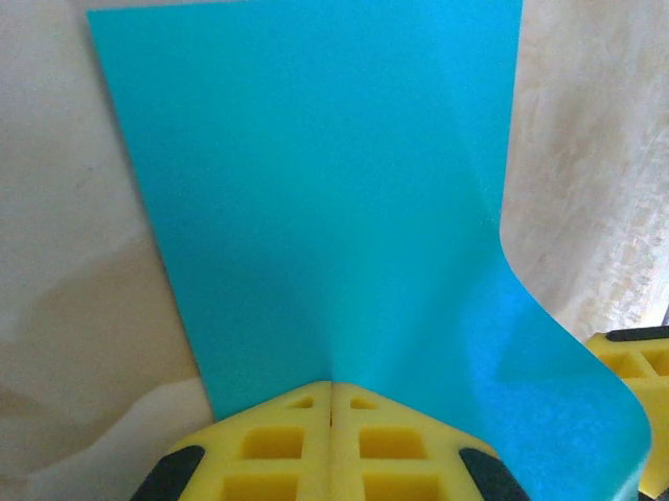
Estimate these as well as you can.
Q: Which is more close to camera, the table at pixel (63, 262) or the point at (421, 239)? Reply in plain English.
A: Depth-wise, of the table at pixel (63, 262) and the point at (421, 239), the nearer is the table at pixel (63, 262).
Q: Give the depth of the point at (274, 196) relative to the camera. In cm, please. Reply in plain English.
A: From the viewpoint of this photo, the point at (274, 196) is 6.8 cm away.
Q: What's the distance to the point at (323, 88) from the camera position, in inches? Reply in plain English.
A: The point at (323, 88) lies at roughly 2.7 in from the camera.
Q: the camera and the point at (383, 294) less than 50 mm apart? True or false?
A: False
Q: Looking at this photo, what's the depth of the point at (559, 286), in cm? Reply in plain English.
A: From where the picture was taken, the point at (559, 286) is about 18.6 cm away.
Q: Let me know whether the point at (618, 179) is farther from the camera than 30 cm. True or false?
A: False
